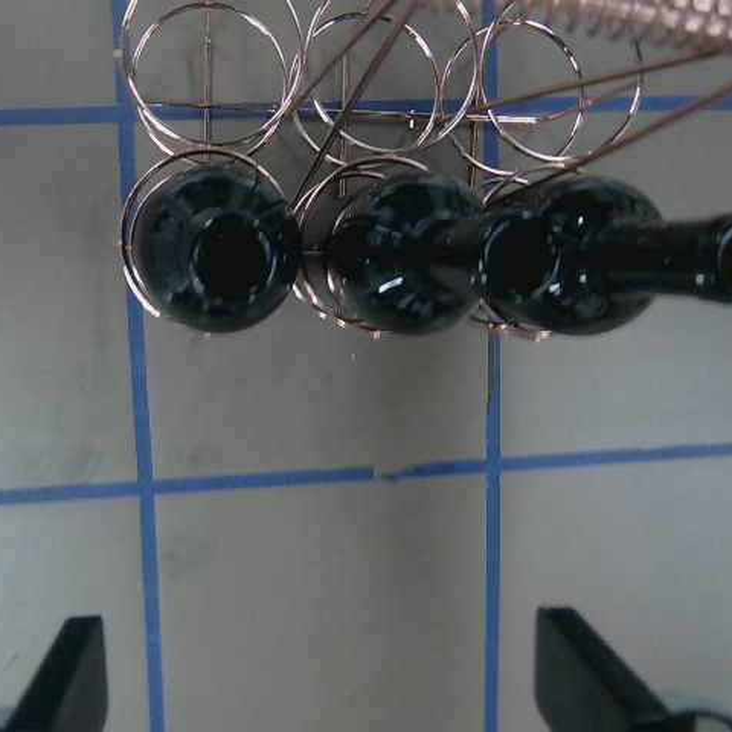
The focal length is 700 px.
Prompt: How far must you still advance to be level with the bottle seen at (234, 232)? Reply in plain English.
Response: Along the tool axis, the bottle seen at (234, 232) sits beyond the tool tip by 12.0 centimetres.

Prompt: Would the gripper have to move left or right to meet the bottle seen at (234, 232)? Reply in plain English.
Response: The side of the gripper that the bottle seen at (234, 232) is on is the left.

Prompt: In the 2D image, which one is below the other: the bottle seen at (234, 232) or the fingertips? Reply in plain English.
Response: In the 2D image, the fingertips are below the bottle seen at (234, 232).

